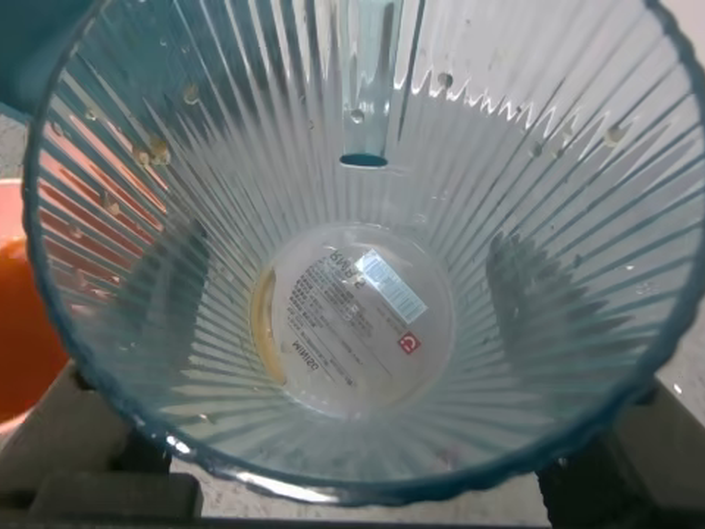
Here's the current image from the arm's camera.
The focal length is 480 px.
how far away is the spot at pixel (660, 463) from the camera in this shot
7.3 cm
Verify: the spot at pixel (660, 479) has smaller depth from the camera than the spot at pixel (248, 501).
yes
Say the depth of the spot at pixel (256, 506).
26.8 cm
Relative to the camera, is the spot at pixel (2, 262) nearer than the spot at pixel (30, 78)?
yes
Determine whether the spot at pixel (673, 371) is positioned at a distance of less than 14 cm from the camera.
no
